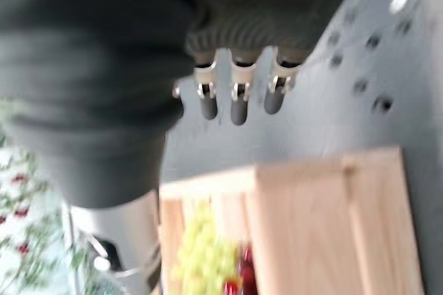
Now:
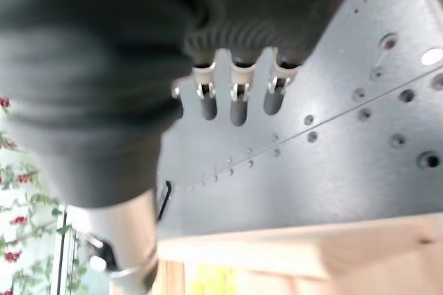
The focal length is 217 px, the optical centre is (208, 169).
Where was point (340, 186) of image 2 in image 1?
[309, 131]
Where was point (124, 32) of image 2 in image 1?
on the gripper
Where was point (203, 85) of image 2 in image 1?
on the gripper
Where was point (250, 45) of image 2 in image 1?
on the gripper
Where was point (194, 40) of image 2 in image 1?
on the gripper
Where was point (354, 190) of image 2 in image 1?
[321, 134]
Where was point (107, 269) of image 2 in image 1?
on the gripper
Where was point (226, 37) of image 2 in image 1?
on the gripper
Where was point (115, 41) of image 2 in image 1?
on the gripper
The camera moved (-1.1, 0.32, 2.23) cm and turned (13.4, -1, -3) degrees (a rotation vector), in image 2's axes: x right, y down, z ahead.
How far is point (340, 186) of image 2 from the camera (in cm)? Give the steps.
In image 1: (309, 131)
Lens distortion: small
Without the rotation = (309, 131) rotated by (-13.4, 1, 3) degrees = (313, 187)
Parallax in x = 313 - 340 = -27 px
Pixels from centre = 313 - 208 = 105 px
Depth = (focal length · move right - pixels from centre · move ahead) / parallax = (217 · (-1.1) - 105 · 2.23) / (-27) = (-238.7 - 234.15) / (-27) = -472.85 / (-27) = 17.5 cm
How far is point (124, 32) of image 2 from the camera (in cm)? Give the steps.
In image 1: it moves with the camera, so can't triangulate
Depth by eye ≈ 4.4 cm
